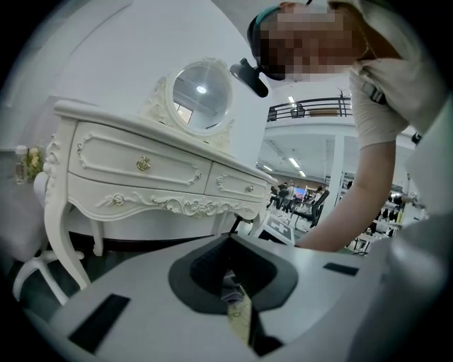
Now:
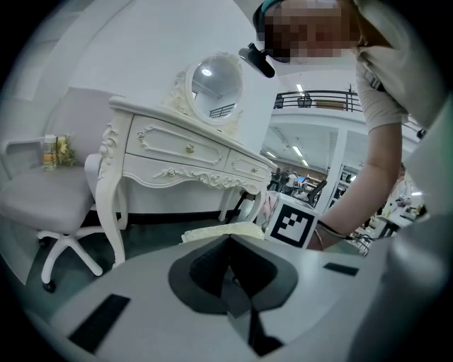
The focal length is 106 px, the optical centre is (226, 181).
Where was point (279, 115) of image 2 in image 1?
[273, 128]
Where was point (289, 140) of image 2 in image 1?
[285, 152]
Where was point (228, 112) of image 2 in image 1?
[217, 122]
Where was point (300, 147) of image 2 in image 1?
[297, 158]
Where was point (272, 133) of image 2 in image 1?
[267, 147]
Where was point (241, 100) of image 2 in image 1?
[232, 107]
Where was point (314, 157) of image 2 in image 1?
[311, 167]
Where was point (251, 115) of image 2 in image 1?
[244, 125]
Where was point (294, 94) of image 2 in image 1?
[286, 106]
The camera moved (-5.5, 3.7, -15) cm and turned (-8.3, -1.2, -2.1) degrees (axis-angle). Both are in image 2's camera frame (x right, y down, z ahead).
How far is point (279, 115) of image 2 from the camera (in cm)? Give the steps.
In image 1: (273, 128)
Lens distortion: too large to triangulate
Estimated depth ≈ 273.7 cm
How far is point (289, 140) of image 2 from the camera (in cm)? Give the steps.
In image 1: (285, 152)
Lens distortion: too large to triangulate
Estimated depth ≈ 394.4 cm
